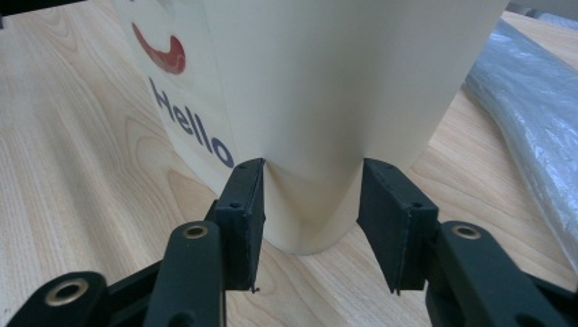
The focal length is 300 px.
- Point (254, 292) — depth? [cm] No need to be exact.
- 14 centimetres or so.
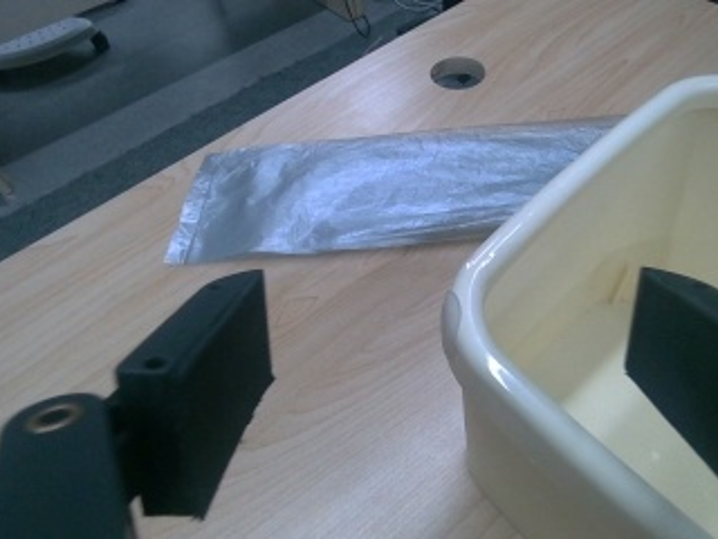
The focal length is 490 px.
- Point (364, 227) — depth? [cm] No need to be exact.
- 33 centimetres or so.
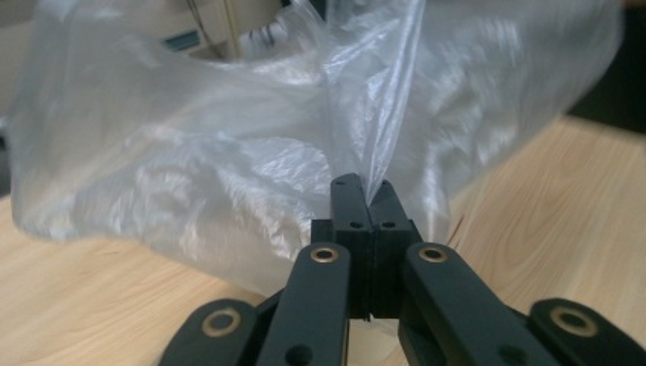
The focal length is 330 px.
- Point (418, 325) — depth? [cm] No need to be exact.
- 7 centimetres or so.
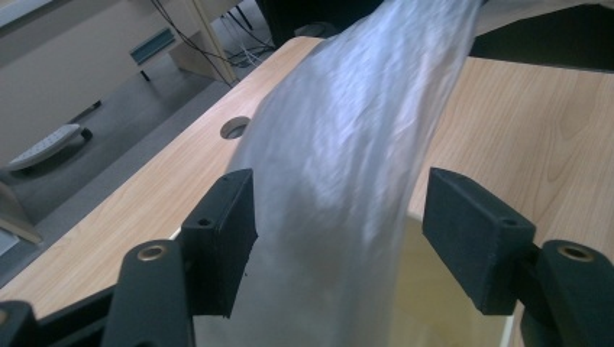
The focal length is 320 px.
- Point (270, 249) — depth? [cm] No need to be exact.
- 11 centimetres or so.
